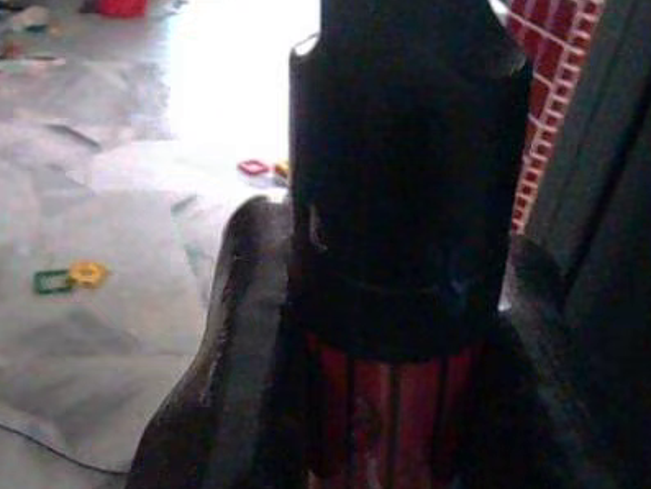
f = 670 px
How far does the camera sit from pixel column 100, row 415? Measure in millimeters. 1072 mm.
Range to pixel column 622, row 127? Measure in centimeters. 78.7 cm.
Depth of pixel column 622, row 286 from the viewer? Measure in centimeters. 88.0 cm.
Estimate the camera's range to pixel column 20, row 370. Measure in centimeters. 112.8 cm.
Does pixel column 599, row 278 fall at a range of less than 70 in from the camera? Yes.
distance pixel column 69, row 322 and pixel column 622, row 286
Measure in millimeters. 944 mm.
